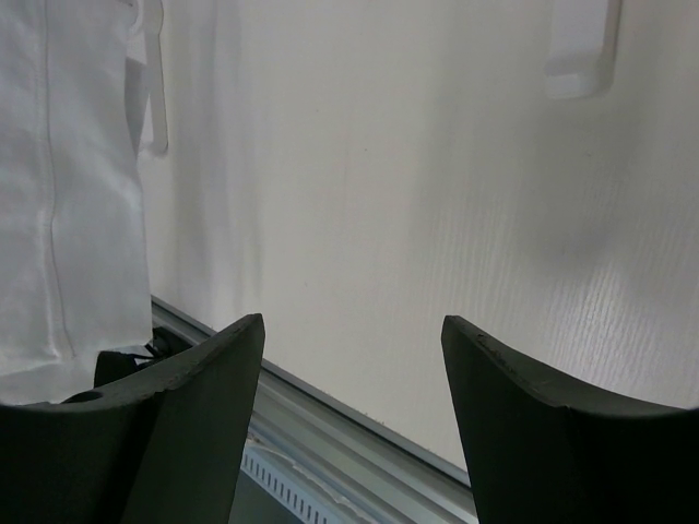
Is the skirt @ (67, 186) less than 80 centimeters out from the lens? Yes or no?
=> Yes.
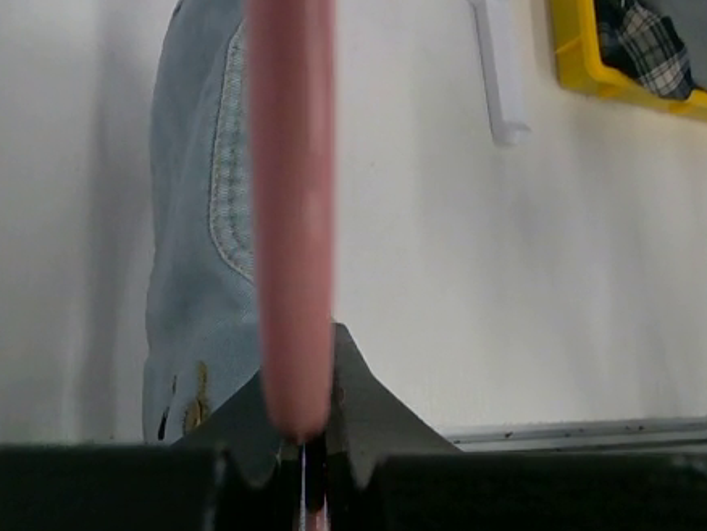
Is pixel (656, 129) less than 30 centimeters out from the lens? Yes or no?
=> No.
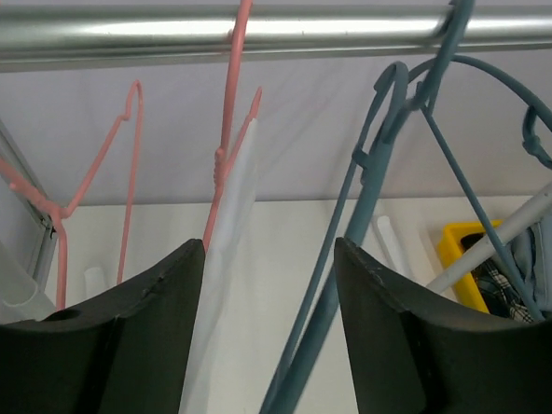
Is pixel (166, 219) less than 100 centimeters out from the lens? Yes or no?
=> Yes.
